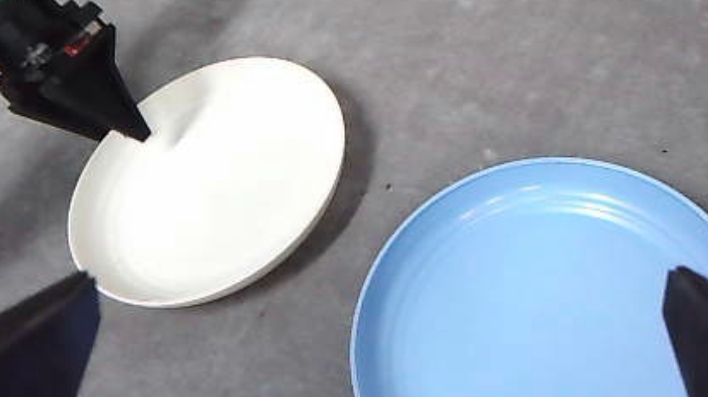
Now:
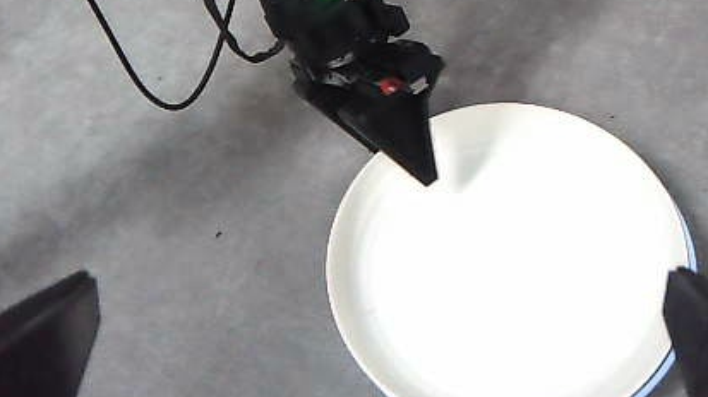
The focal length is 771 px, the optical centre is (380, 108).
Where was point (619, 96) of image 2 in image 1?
[672, 128]
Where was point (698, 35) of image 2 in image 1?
out of view
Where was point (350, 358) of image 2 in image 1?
out of view
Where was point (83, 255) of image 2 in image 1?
hidden
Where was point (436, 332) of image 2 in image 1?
out of view
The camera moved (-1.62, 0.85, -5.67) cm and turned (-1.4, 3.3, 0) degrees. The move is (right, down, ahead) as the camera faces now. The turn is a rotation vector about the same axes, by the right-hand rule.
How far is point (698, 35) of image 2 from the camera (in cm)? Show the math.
In image 1: out of view, so can't triangulate
Depth by eye ≈ 53.4 cm
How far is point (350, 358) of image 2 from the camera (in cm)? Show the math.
In image 1: out of view, so can't triangulate
Depth by eye ≈ 45.9 cm
